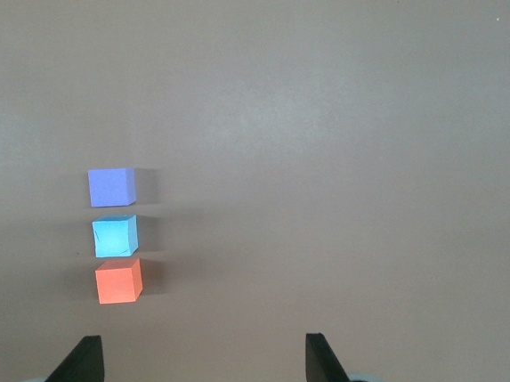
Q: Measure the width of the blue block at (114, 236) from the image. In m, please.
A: 0.075
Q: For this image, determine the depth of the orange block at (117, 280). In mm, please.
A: 585
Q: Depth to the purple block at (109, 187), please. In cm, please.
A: 55.8
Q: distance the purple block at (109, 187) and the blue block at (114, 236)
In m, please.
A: 0.081
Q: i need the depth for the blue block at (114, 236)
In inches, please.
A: 22.4
